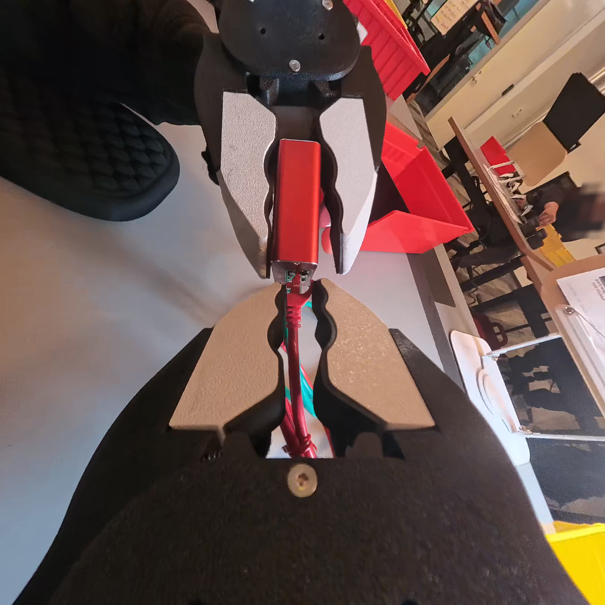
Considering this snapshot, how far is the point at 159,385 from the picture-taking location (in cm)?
7.3

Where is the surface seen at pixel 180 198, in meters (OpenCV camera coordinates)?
(-0.126, -0.108, 0.262)

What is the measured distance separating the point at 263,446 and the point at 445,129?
6.151 metres

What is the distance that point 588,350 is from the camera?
1.117ft

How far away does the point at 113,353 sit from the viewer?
17.9cm

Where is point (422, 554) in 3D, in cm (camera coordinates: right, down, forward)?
(1.9, 4.0, 4.1)

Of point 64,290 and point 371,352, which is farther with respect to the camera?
point 64,290

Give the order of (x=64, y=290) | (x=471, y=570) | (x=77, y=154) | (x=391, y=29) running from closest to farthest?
(x=471, y=570)
(x=64, y=290)
(x=77, y=154)
(x=391, y=29)

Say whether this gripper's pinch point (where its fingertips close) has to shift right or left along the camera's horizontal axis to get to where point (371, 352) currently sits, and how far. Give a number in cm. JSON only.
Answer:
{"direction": "right", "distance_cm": 2.3}

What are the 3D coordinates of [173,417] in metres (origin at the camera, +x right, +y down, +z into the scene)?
(-0.033, 0.029, 0.065)

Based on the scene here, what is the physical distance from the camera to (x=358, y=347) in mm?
87

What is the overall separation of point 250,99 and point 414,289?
42.5cm

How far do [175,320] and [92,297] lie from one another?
0.057 m

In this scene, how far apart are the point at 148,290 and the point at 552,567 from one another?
24.4 cm

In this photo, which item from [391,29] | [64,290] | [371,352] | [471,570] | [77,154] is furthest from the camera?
[391,29]

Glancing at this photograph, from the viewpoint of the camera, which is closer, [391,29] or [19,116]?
[19,116]

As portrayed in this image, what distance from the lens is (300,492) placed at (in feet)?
0.159

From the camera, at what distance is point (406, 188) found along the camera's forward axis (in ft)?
1.834

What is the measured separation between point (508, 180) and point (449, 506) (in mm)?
2253

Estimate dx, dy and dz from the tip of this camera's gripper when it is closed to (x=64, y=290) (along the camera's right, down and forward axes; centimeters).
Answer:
(-16.6, 0.0, 3.3)

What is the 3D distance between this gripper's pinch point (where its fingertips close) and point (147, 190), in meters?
0.184

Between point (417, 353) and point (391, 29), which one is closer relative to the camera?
point (417, 353)

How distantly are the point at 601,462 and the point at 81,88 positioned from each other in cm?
221.2

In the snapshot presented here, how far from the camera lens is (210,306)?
23.4cm

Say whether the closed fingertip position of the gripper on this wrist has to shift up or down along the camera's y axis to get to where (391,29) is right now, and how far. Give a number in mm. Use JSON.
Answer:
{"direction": "up", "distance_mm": 627}

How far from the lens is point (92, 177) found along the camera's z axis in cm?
20.0

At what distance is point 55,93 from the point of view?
21.1cm
